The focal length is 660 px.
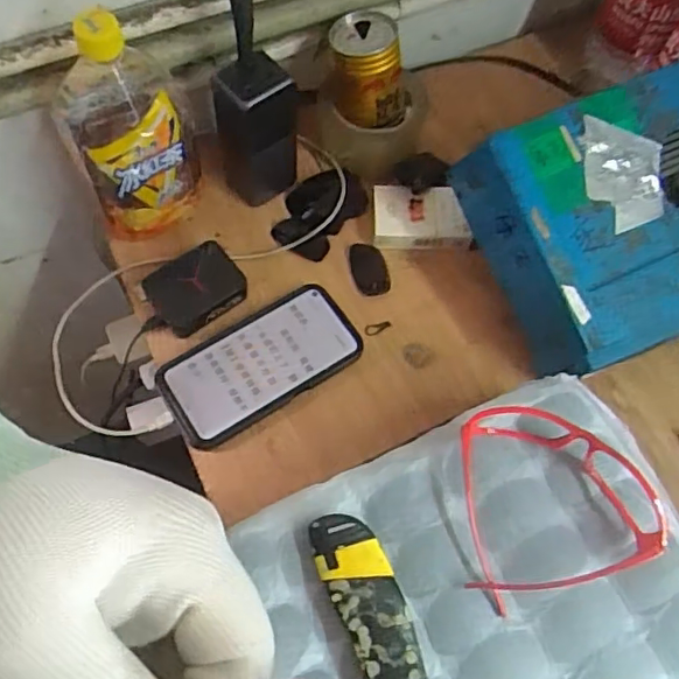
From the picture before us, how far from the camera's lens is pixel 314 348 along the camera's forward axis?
21.95 inches

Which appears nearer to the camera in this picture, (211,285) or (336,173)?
(211,285)

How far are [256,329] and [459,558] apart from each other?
0.843ft

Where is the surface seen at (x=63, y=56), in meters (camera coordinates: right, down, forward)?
(-0.210, -0.215, 0.504)

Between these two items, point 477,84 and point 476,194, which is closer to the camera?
point 476,194

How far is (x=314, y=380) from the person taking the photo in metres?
0.548

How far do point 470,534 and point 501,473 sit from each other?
0.146ft

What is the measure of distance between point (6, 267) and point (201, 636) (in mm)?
651

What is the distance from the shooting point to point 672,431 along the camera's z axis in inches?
22.19

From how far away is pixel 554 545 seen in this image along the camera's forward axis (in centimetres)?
41.2

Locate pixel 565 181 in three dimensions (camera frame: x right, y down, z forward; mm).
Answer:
(169, -119, 506)

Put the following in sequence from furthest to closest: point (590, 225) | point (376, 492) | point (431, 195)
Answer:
point (431, 195)
point (590, 225)
point (376, 492)

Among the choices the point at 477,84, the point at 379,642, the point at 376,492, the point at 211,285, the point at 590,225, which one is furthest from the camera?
the point at 477,84

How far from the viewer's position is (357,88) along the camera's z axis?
59.2cm

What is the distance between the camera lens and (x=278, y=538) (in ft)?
1.298

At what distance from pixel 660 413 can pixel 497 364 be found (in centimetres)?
14.5

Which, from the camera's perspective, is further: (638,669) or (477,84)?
(477,84)

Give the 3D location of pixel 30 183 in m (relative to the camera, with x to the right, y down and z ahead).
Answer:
(-0.302, -0.152, 0.645)

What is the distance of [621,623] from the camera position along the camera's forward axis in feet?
1.286

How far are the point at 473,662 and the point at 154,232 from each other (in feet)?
1.422

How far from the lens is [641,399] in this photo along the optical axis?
573 mm

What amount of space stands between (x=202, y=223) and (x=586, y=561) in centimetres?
43.0

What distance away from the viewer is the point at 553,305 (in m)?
0.505
